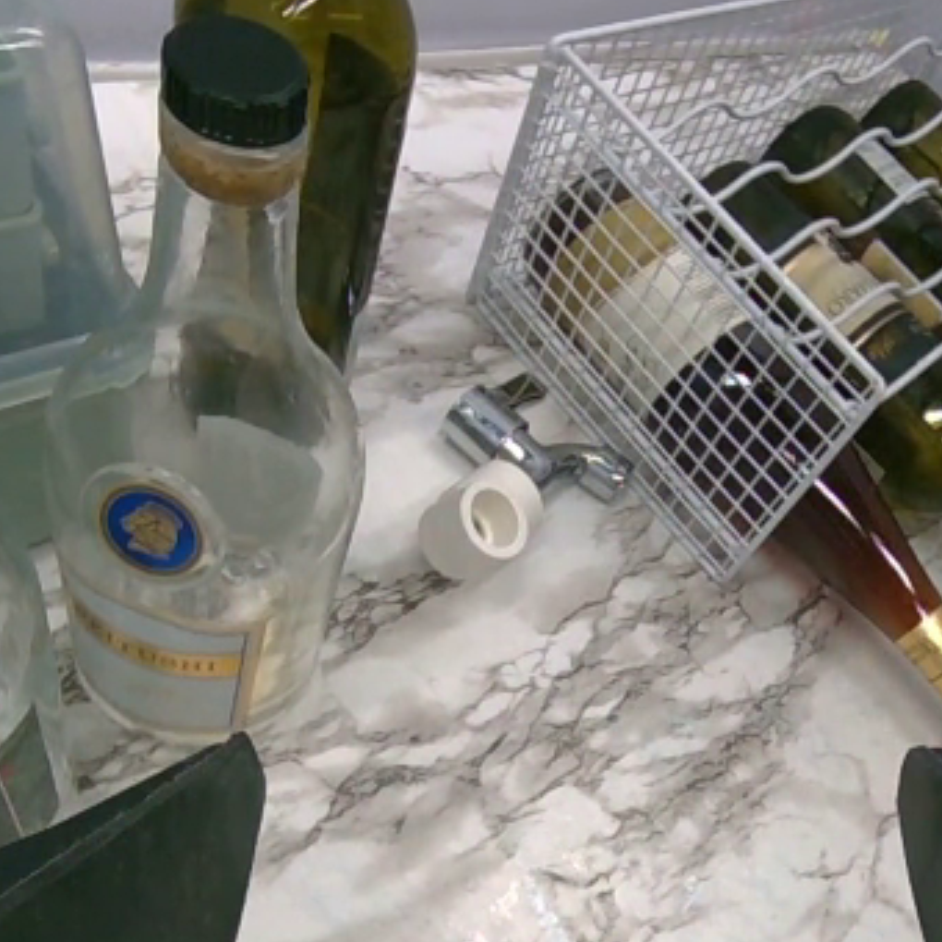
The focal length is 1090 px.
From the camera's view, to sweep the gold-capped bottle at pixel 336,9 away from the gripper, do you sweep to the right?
no
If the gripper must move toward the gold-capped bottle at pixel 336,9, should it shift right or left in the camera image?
left
